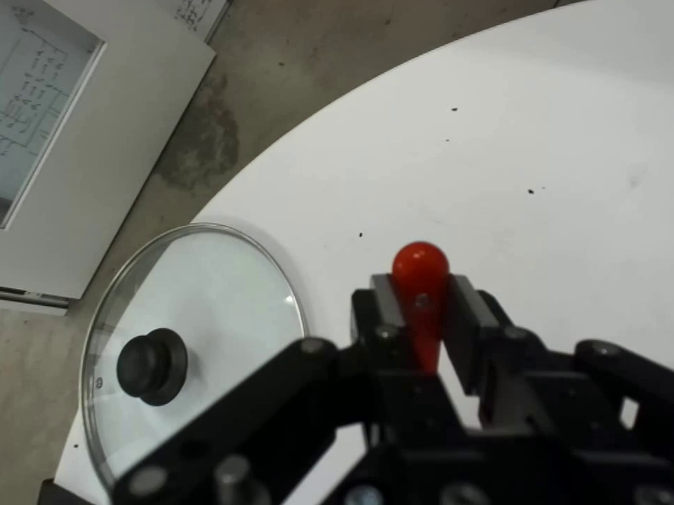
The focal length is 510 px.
the point at x=256, y=362 compared to the point at x=650, y=182, nearer:
The point at x=650, y=182
the point at x=142, y=45/the point at x=450, y=444 closer to camera:
The point at x=450, y=444
distance camera to the point at x=466, y=177:
34.9 cm
camera-to-point at x=478, y=95 distance:
35.8 cm
